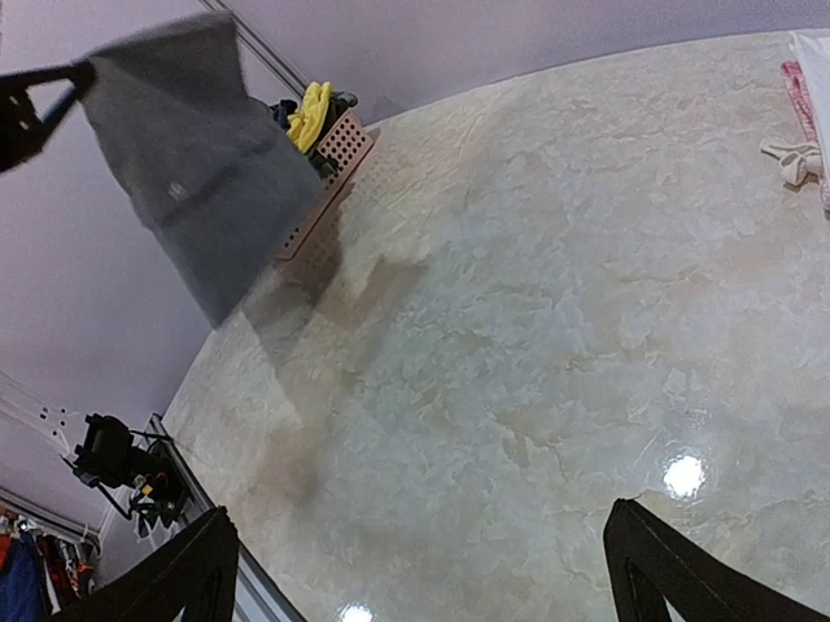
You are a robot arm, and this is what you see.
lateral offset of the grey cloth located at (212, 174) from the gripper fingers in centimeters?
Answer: left 16.8 centimetres
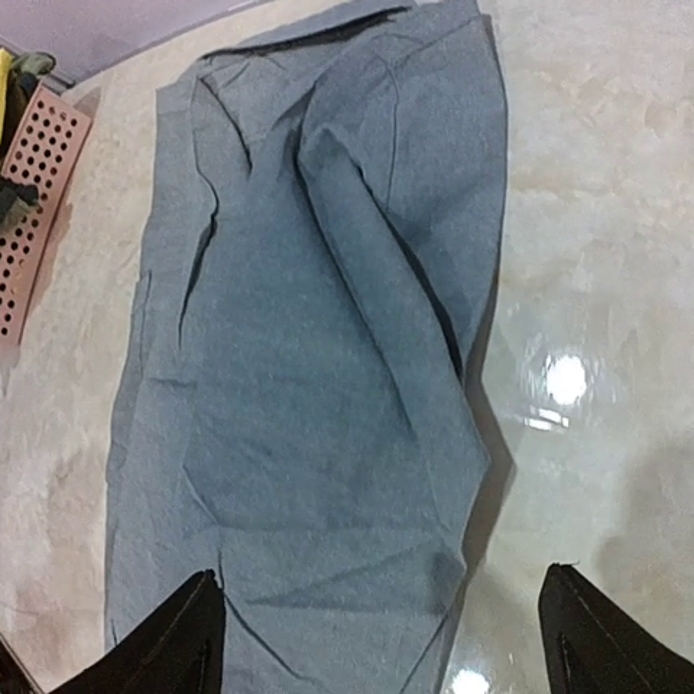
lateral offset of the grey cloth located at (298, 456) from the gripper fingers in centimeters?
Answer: left 3.6 centimetres
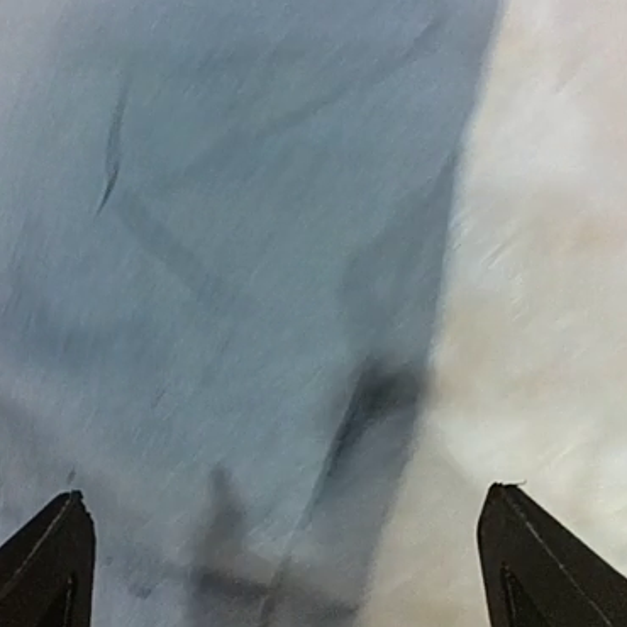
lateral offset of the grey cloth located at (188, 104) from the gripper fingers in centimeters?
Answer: left 3.7 centimetres
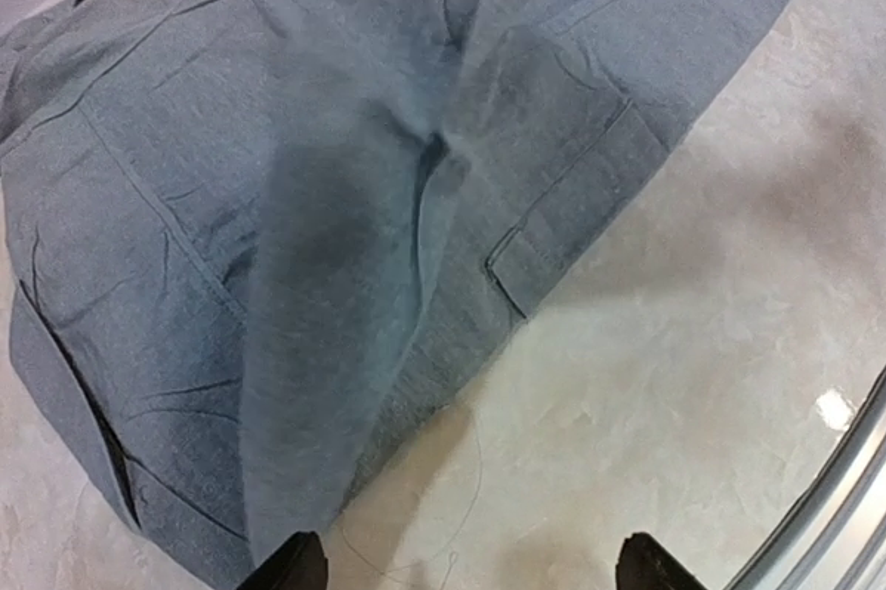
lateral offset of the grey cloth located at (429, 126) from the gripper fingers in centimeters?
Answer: left 2.0 centimetres
